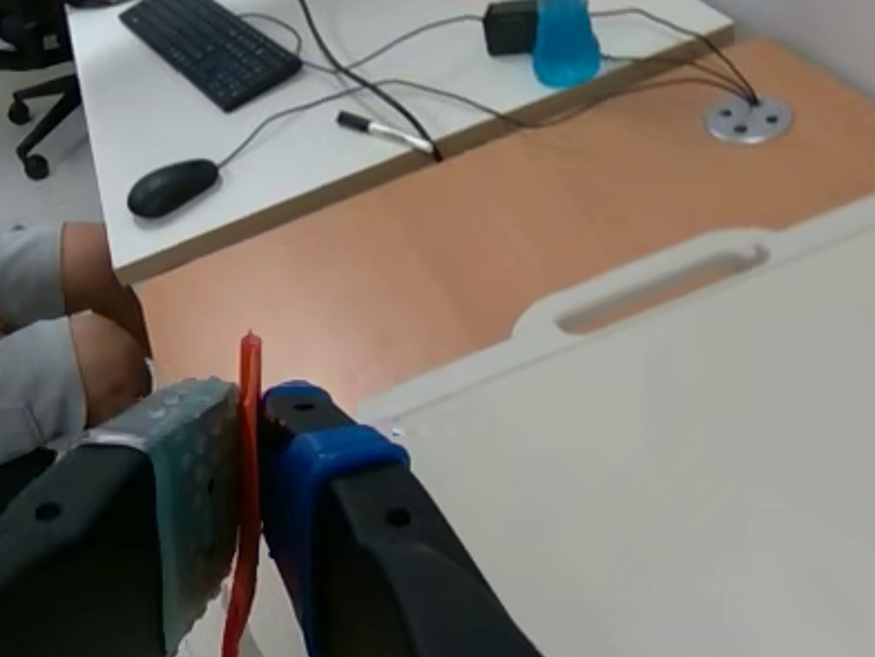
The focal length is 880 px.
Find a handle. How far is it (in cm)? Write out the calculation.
Position in the image: (592, 305)
Endpoints: (514, 335), (772, 235)
Size in pixels = sqrt((772 - 514)**2 + (335 - 235)**2) = 277 px
Physical size ~ 13.2 cm
Distance = focal length * physical size / size in pixels = 880 * 13.2 / 277 = 41.9 cm
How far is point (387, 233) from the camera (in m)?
0.83
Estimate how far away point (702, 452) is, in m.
0.35
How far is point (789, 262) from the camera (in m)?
0.40
